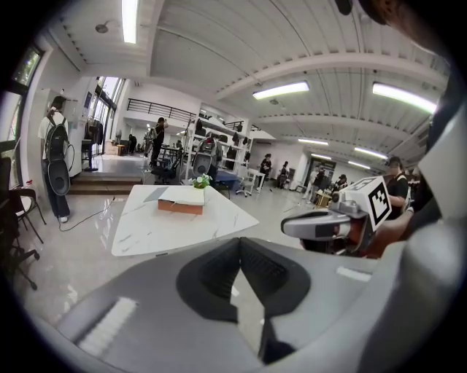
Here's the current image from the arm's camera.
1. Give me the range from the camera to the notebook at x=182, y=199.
About 0.50 metres.
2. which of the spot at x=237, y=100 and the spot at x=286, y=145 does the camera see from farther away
The spot at x=286, y=145 is more distant.
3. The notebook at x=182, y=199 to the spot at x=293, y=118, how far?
It's about 3.88 metres.
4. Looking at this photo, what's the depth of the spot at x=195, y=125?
Approximately 2.30 metres.
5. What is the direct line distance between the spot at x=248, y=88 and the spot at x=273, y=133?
About 3.05 metres, straight-line.
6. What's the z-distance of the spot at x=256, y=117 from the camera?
Estimated at 3.96 metres.
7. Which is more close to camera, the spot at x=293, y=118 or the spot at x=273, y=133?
It looks like the spot at x=293, y=118 is nearer.
